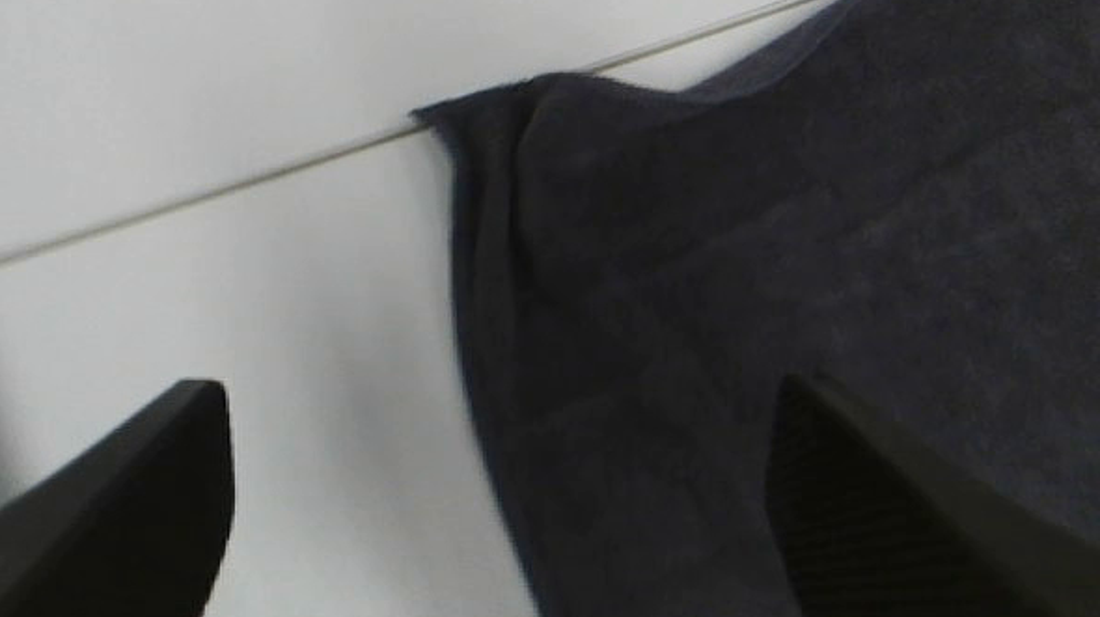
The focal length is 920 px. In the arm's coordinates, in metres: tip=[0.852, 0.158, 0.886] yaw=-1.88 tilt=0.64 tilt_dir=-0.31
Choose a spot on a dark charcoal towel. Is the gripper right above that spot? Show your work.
Dark charcoal towel: at (866, 205)
Spot straight below the gripper: (484, 452)
Offset right in the picture ≈ 0.123 m
Offset up in the picture ≈ 0.079 m
Picture right, in the arm's axes = (cos(yaw), sin(yaw)) = (cos(-1.88), sin(-1.88)) = (-0.304, -0.953)
Picture up, in the arm's axes = (-sin(yaw), cos(yaw)) = (0.953, -0.304)
Move = offset right * picture right + offset up * picture up = 0.123 * (-0.304, -0.953) + 0.079 * (0.953, -0.304) = (0.038, -0.141) m
New position = tip + move = (0.852, 0.158) + (0.038, -0.141) = (0.890, 0.017) m
Distance to move = sqrt(0.038^2 + (-0.141)^2) = 0.146 m
Lined up (within 0.02 m)? 0.146 >= 0.02, so no
